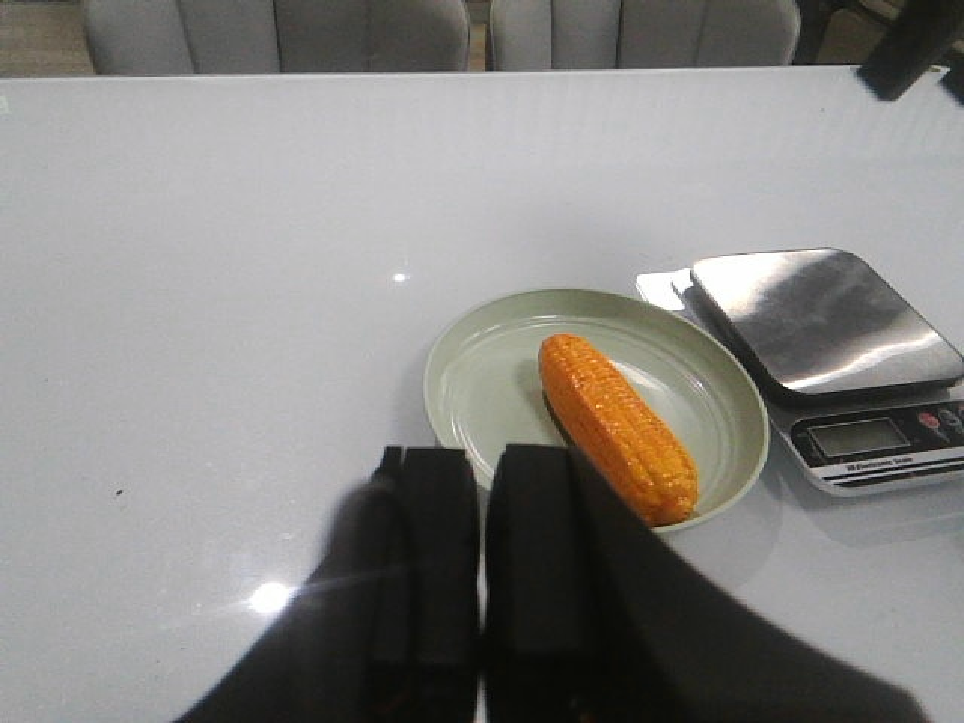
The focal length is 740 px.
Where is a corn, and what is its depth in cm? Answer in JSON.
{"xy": [630, 445], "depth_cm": 37.3}
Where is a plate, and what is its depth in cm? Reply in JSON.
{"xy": [484, 387], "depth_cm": 44.8}
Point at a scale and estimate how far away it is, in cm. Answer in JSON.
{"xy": [854, 375], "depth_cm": 44.1}
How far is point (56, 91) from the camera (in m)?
0.741
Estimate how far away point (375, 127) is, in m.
0.738
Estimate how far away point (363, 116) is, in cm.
75.4
